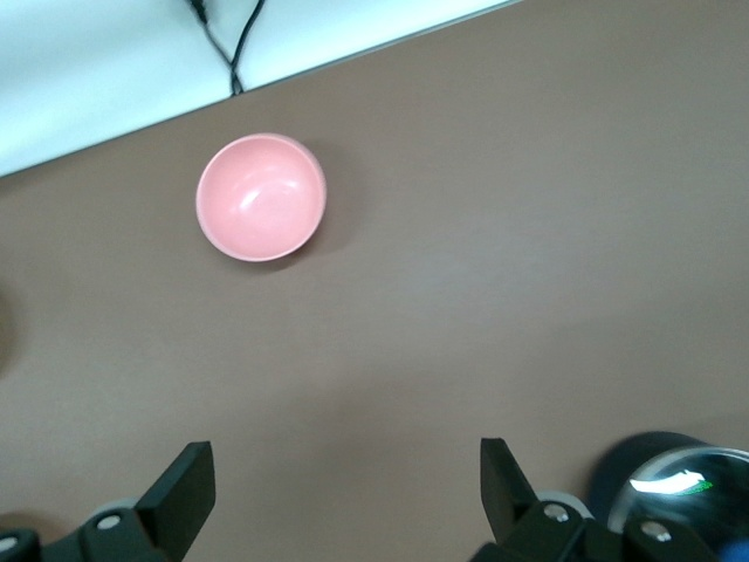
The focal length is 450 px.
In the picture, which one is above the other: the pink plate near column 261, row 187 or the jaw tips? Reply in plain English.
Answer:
The pink plate near column 261, row 187 appears above the jaw tips in the picture.
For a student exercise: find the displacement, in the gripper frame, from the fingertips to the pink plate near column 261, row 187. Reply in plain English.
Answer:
The fingertips need to go 0.117 m to the left, 0.126 m up and 0.365 m forward.
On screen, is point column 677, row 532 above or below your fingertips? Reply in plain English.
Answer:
In the photo, point column 677, row 532 is below the fingertips.
